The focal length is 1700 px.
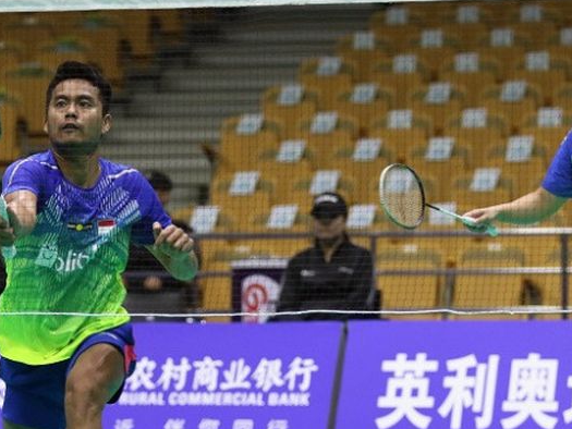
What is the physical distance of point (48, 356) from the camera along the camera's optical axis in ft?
22.4

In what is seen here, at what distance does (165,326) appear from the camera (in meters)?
10.2

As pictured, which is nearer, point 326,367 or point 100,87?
point 100,87

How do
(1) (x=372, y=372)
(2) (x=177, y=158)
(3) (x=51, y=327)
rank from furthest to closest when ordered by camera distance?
(2) (x=177, y=158) > (1) (x=372, y=372) > (3) (x=51, y=327)

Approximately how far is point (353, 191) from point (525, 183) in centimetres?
131

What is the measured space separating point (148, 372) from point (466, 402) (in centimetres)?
191

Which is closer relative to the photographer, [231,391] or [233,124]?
[231,391]

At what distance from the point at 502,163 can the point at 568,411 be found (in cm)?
315

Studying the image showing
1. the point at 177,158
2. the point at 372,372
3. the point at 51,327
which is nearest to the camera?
the point at 51,327

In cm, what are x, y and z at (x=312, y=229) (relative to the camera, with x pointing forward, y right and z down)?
(1149, 18, 10)

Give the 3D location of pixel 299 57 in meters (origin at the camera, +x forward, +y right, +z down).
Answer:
(11.89, 0.09, -1.10)

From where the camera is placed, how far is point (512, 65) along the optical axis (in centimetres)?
1322

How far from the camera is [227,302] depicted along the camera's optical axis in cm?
1191

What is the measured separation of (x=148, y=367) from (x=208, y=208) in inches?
82.6

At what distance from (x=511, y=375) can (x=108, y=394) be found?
350 cm

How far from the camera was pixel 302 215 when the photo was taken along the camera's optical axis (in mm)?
12476

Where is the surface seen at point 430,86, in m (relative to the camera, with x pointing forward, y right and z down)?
(13.35, 1.14, -1.01)

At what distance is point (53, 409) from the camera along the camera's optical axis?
687 centimetres

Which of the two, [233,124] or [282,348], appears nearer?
[282,348]

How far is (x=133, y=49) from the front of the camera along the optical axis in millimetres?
12839

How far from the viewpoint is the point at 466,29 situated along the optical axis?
14.1 meters

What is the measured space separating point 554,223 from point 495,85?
1.41m

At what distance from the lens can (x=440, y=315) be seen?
37.8ft
